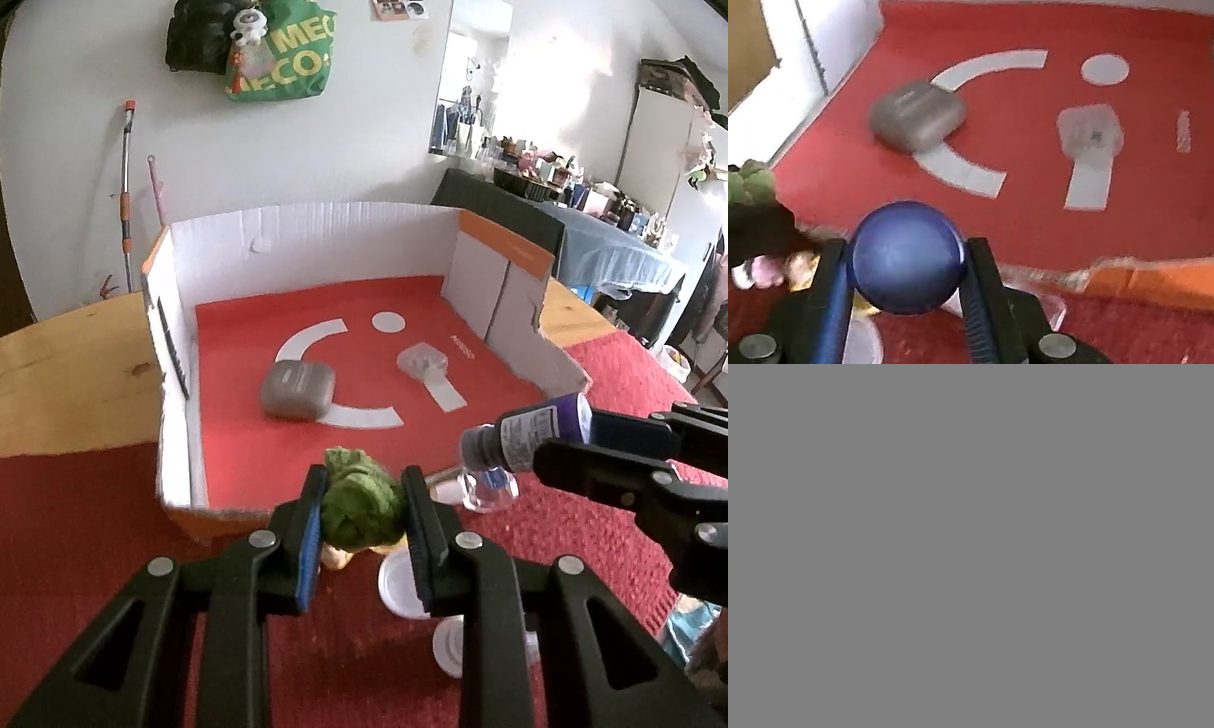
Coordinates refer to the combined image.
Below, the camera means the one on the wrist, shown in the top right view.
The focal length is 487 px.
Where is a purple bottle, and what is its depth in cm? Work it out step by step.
Location: (907, 257)
Endpoints: (851, 258), (964, 258)
Span in pixels = 964 - 851 = 113 px
Physical span ~ 2.6 cm
Distance from the camera = focal length * physical span / span in pixels = 487 * 2.6 / 113 = 11.2 cm
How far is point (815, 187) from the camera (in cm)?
27.2
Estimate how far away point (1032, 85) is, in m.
0.31
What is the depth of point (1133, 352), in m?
0.17
